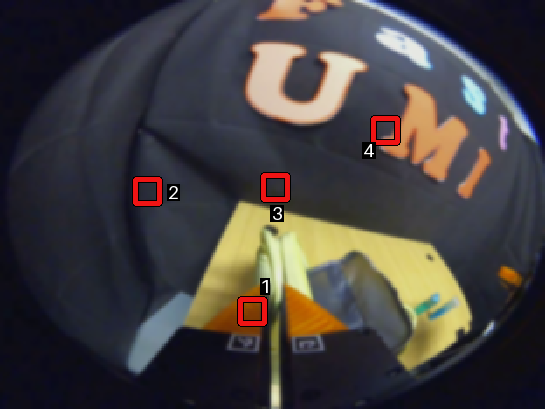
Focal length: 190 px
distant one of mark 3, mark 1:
mark 3
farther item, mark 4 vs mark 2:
mark 2
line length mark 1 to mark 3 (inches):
21.2
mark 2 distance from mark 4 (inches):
33.7
